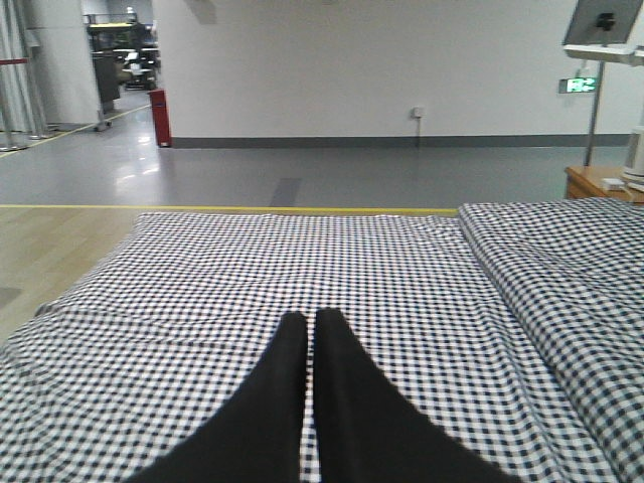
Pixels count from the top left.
- Estimate depth: point (289, 362). Answer in cm.
- About 9 centimetres.
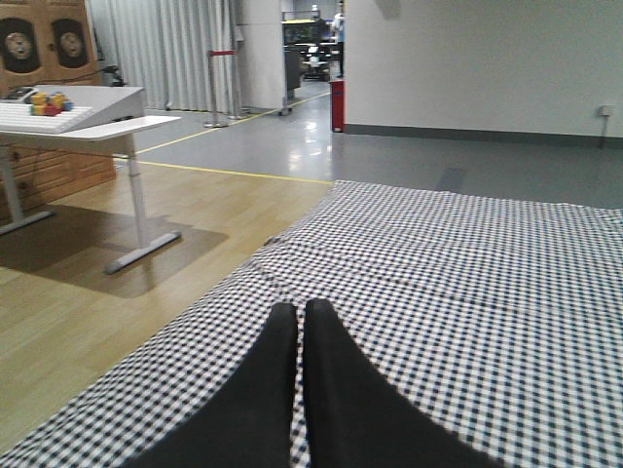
- Estimate depth: point (17, 330). Answer in cm.
- About 187 centimetres.
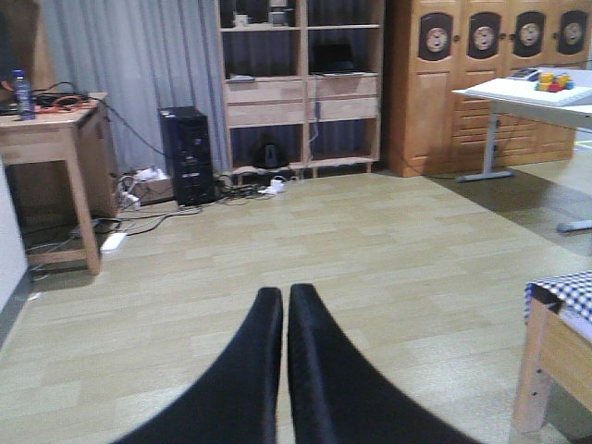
- Estimate depth: point (439, 325). Answer in cm.
- About 171 centimetres.
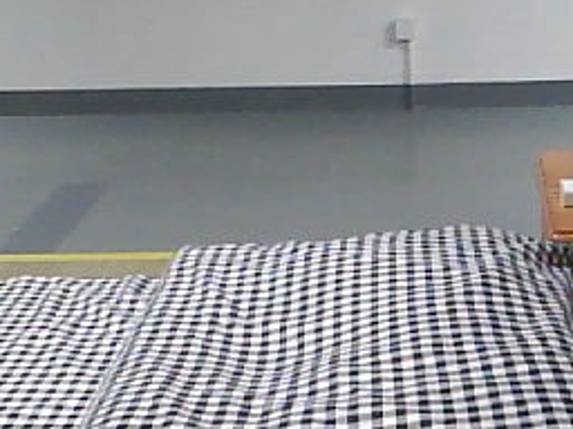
- Estimate depth: point (390, 246). Answer in cm.
- About 138 centimetres.
